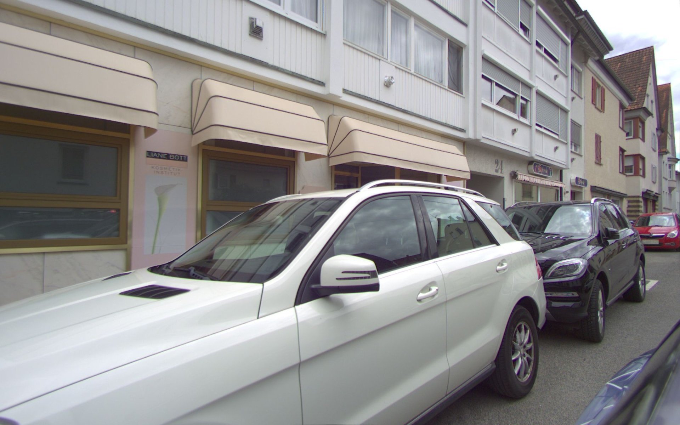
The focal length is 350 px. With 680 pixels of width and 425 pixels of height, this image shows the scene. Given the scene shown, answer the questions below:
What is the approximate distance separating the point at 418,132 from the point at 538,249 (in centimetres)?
526

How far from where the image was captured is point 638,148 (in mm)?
27931

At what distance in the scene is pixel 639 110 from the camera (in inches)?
1095

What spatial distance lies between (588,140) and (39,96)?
21.4m

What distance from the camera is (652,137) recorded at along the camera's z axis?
99.6 ft

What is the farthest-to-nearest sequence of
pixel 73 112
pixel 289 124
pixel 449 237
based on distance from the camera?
pixel 289 124, pixel 73 112, pixel 449 237

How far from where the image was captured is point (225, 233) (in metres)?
2.87

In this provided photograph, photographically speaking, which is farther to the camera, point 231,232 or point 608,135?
point 608,135

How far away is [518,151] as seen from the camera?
1167 cm

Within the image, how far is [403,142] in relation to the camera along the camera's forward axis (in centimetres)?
685

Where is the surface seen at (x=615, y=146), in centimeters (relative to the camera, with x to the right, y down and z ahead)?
(1722, -364, 2162)

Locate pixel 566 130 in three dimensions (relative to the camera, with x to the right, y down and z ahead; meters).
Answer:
(9.49, -3.07, 14.44)

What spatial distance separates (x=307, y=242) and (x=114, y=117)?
2.36 meters

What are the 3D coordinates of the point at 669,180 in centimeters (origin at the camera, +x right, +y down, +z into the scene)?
(3539, -283, 3724)

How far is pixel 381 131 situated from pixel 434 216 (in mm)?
4407

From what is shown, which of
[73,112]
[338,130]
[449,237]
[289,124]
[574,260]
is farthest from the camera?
[338,130]

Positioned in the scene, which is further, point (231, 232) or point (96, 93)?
point (96, 93)

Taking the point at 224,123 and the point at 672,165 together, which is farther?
the point at 672,165

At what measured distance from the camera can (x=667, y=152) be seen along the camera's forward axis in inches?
1450

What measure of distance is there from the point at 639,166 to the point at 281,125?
33.9 m

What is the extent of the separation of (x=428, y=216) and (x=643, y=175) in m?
34.6

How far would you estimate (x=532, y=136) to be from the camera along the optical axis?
1208 cm

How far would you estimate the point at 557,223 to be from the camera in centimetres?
685
